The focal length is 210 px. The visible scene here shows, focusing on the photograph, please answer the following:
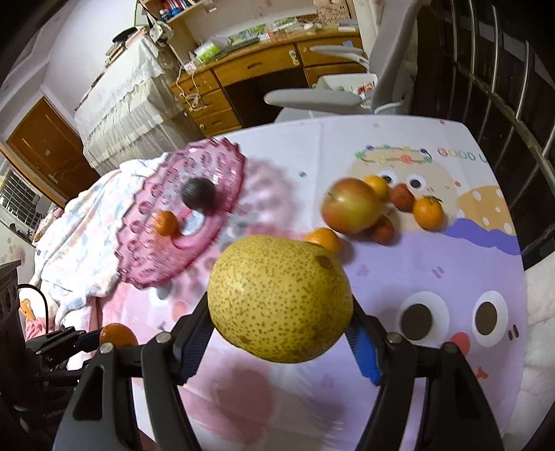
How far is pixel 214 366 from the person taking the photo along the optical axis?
0.731 feet

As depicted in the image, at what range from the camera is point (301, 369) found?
19.5 cm

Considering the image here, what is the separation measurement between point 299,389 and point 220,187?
12.29 inches

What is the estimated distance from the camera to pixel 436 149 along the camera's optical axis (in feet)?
0.851

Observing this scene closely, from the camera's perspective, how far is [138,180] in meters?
0.767

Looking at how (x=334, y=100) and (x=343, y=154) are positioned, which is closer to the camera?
(x=343, y=154)

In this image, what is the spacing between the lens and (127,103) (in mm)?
1017

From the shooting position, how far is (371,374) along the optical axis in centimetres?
6.3

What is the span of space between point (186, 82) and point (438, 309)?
147.0cm

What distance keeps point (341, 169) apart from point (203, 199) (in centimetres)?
21.4

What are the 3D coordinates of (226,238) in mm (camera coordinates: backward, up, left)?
(-306, 1, 76)

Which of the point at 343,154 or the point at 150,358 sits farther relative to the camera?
the point at 343,154

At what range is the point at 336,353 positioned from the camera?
0.631 feet

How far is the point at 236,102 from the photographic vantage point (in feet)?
3.735

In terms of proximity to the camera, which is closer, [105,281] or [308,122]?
[308,122]

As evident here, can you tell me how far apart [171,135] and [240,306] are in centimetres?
159.4

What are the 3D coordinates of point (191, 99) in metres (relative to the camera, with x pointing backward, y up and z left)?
(-1.058, 0.887, 0.551)

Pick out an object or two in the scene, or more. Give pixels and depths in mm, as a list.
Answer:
- speckled pear [281, 298]: 72 mm
